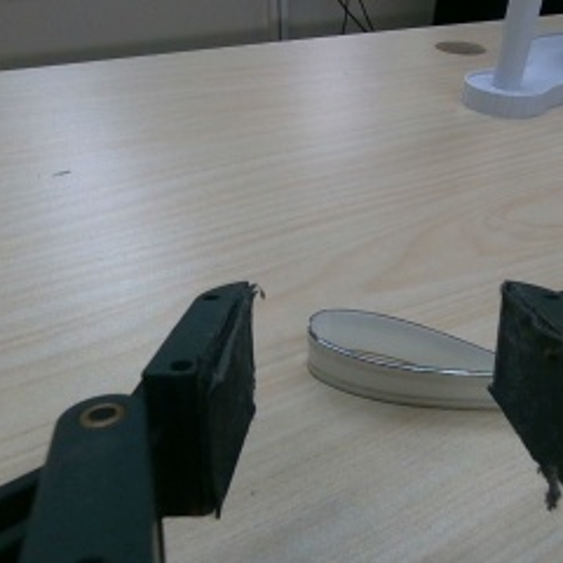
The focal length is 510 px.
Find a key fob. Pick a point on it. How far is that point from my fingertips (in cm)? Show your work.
Where the fingertips would meet: pixel (381, 310), depth ≈ 11.2 cm
Key fob: pixel (399, 357), depth ≈ 14.8 cm
Ahead = object depth - fingertip depth = 14.8 - 11.2 = 3.6 cm
Right of the fingertips ≈ 0.9 cm
Down from the fingertips ≈ 1.6 cm
Total distance = sqrt(ahead^2 + right^2 + down^2) = sqrt(3.6^2 + 0.9^2 + 1.6^2) = 4.0 cm
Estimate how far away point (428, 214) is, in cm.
23.9
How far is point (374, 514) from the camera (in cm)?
12.7
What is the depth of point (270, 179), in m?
0.263
